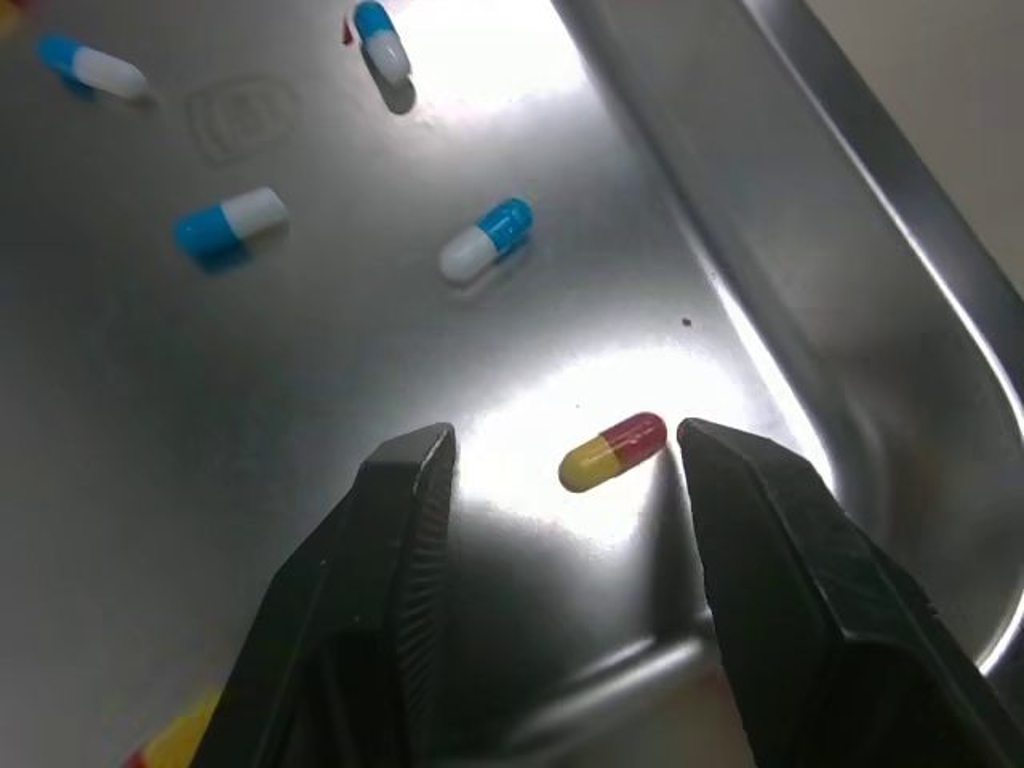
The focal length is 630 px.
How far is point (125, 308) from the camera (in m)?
0.114
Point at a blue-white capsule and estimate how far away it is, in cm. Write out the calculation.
Position in the image: (485, 244)
Edge pixels: (443, 276), (530, 208)
Span in the image = sqrt((530 - 443)^2 + (276 - 208)^2) = 110 px
Real span: about 2.0 cm
Depth = focal length * real span / span in the image = 630 * 2.0 / 110 = 11.5 cm
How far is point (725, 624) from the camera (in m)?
0.078
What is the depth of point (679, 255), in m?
0.115
